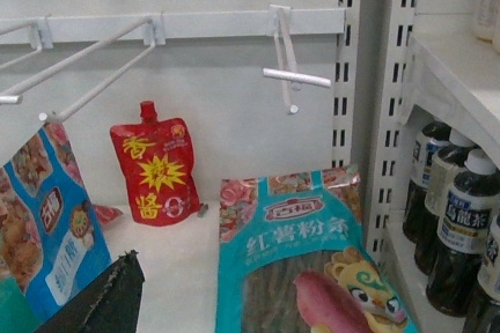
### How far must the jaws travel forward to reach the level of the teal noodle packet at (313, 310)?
23.7 cm

